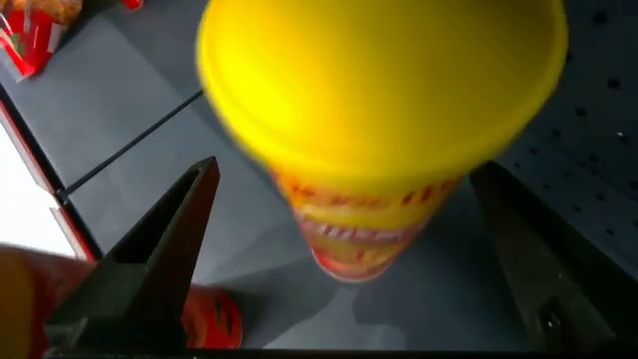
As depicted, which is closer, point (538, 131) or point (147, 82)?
point (538, 131)

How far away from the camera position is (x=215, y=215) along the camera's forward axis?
273 millimetres

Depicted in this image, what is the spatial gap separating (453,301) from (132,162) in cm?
29.4

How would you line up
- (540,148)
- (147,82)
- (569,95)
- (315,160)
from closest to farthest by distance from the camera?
(315,160), (569,95), (540,148), (147,82)

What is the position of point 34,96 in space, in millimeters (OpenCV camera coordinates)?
(-296, -92, 343)

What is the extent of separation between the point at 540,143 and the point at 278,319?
224mm

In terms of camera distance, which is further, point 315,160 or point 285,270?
point 285,270

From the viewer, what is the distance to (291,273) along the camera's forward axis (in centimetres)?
24.8

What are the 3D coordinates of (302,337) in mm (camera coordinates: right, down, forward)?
(-10, 109, 230)

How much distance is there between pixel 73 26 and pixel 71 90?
3.95 inches

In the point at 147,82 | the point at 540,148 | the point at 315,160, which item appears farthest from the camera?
the point at 147,82

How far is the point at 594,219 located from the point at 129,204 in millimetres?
365

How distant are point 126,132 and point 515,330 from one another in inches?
14.36

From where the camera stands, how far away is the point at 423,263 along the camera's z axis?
9.53 inches

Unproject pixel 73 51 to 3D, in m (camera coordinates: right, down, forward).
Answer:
(-0.274, -0.149, 0.367)

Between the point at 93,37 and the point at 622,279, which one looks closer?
the point at 622,279

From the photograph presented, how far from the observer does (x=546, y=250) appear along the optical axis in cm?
8.0

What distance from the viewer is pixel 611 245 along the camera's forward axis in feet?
0.779

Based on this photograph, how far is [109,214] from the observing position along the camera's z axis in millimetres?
280

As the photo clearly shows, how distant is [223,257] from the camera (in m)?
0.258

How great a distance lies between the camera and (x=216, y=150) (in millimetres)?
298

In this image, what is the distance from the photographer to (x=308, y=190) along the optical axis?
0.064 meters
